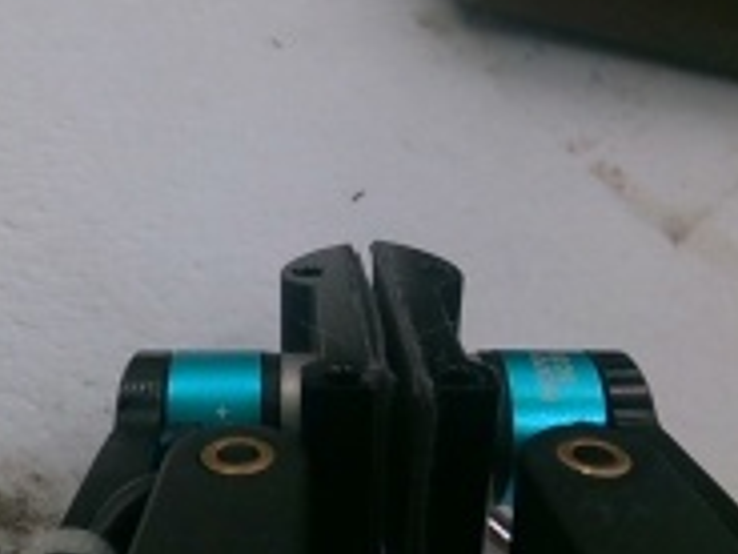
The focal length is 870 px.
1. What's the distance to pixel (623, 114) from the camera position (centimetres)? A rough figure will do. Tell me briefly.
The depth is 20 cm.
2. Estimate the extra distance from the camera to pixel (479, 90) compared with pixel (322, 230). In centimetres, please. A rough figure will do. Tell me briefly.
Around 3 cm deeper.
3. what is distance of pixel (174, 331) to the camera
In centimetres, please. A rough figure will do. Tell me briefly.
It's roughly 14 cm from the lens.
